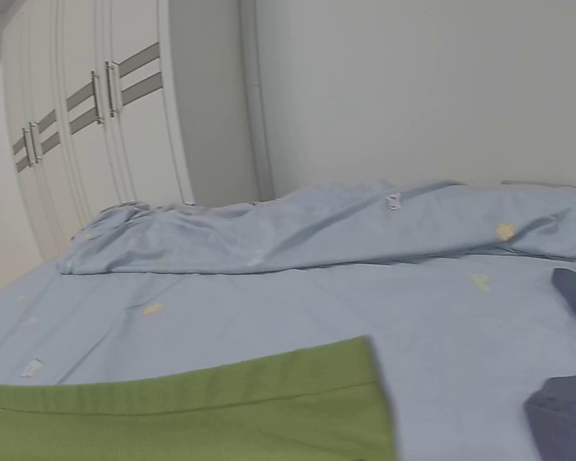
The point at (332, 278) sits 15.4 inches from the camera.
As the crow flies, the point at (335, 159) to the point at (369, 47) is 20.9 inches.
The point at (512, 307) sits 9.6 inches from the camera.
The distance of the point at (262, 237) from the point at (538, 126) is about 50.7 inches.
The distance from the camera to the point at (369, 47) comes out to 49.8 inches.
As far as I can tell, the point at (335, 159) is 57.7 inches from the camera.
